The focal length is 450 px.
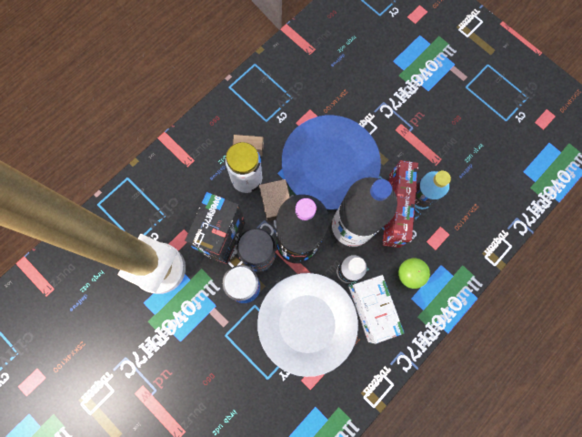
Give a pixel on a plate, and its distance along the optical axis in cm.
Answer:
(329, 158), 101.6 cm

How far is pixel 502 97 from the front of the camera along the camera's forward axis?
1069 millimetres

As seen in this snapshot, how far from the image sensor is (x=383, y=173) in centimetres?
101.6

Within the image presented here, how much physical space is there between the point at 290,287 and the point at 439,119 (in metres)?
0.524

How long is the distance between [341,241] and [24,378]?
27.30 inches

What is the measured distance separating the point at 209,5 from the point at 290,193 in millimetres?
1537

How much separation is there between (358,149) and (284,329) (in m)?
0.430

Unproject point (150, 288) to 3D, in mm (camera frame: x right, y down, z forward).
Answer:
(-259, 128, 826)

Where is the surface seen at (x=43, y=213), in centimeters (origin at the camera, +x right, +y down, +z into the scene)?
(-27.6, -0.6, 49.9)

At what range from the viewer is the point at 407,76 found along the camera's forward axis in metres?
1.074

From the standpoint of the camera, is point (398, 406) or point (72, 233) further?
point (398, 406)

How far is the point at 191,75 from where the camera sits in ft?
6.727

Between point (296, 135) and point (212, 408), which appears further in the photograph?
point (296, 135)

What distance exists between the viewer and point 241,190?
0.979 m

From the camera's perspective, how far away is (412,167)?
92.3 cm

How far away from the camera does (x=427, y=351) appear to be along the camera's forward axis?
0.932 meters

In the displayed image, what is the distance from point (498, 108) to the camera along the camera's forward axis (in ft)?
3.484

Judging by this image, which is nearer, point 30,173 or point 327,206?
point 327,206

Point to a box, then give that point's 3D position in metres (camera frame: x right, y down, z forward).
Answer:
[406,204], at (0.232, -0.028, 0.904)

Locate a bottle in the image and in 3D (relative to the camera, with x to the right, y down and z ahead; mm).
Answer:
(351, 269), at (115, 96, 852)
